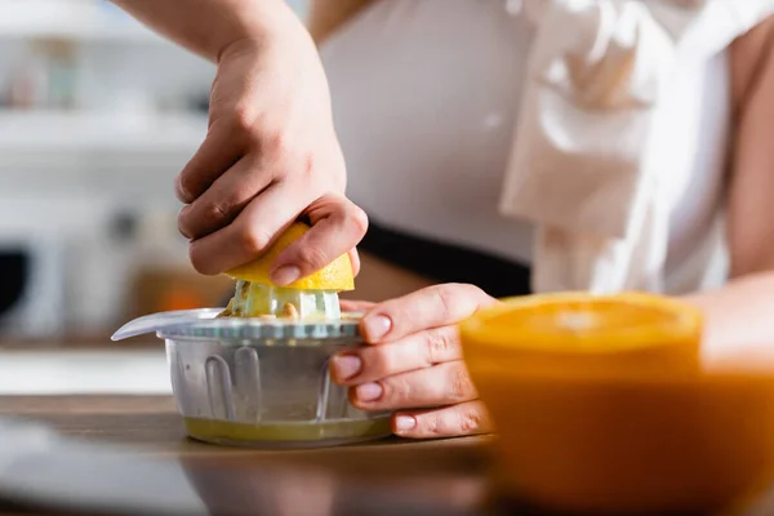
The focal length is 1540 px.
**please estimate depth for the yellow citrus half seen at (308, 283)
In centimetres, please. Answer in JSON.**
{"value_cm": 71.5}

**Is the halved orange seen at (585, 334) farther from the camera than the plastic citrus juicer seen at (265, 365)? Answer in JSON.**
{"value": false}

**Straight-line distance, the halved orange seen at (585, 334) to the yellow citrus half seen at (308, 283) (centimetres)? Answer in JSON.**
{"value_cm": 21.4}

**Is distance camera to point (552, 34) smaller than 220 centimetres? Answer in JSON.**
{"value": true}

